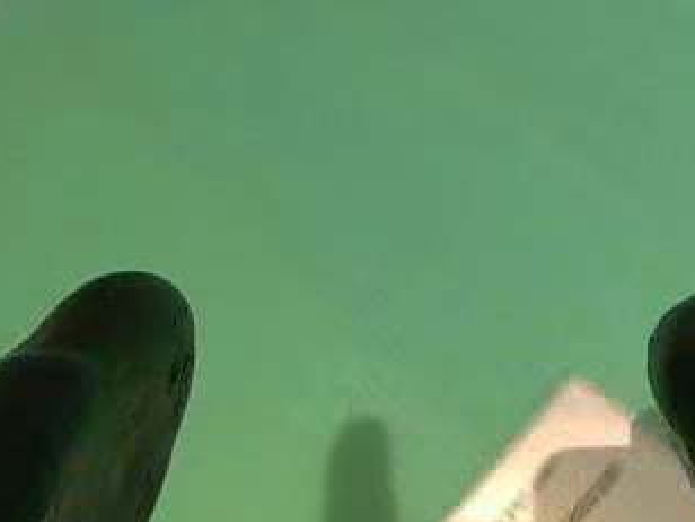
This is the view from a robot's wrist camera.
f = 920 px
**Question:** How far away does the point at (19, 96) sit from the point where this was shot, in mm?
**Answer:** about 340 mm

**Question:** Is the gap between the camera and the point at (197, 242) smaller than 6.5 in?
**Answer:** nope

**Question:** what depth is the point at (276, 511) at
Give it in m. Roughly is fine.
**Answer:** about 0.20 m

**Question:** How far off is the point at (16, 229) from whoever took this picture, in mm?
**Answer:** about 298 mm

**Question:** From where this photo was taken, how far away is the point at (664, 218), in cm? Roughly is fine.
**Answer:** about 19 cm

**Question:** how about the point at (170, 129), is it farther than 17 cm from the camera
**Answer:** yep

